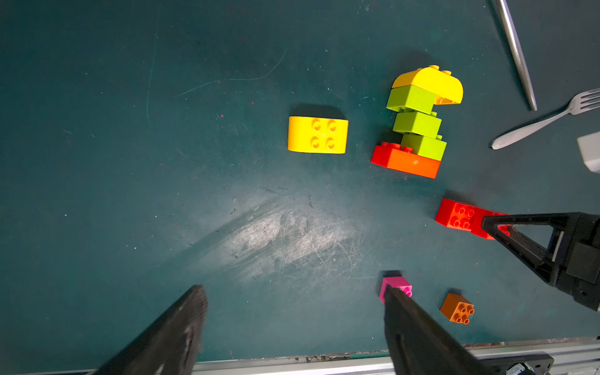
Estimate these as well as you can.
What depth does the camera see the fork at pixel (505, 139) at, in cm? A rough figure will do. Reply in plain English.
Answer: The range from the camera to the fork at pixel (505, 139) is 28 cm.
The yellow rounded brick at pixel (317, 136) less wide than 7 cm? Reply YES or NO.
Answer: YES
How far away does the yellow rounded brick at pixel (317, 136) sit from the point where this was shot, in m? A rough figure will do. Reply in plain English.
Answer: The range from the camera to the yellow rounded brick at pixel (317, 136) is 0.21 m.
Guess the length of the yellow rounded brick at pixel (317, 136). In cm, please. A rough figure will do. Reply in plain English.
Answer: The physical length of the yellow rounded brick at pixel (317, 136) comes to roughly 6 cm.
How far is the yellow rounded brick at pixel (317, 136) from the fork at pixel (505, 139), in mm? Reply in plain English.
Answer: The estimated distance from the fork at pixel (505, 139) to the yellow rounded brick at pixel (317, 136) is 269 mm.
